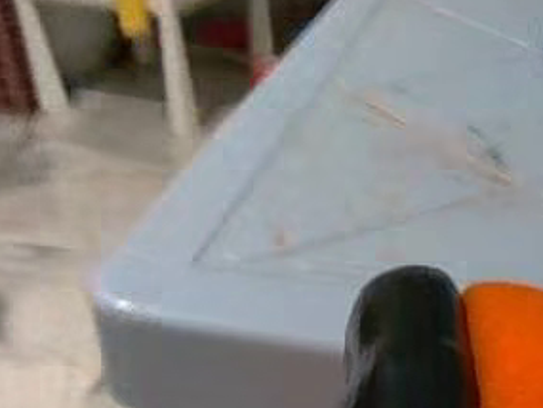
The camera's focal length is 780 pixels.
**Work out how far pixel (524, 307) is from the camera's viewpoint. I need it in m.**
approximately 0.078 meters

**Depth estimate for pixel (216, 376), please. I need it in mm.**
approximately 221 millimeters

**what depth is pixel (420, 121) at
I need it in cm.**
approximately 32.3 centimeters

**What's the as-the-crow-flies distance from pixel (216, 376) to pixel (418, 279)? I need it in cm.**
approximately 14.4 centimeters

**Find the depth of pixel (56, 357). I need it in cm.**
approximately 129.1 centimeters

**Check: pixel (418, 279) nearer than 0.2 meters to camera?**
yes

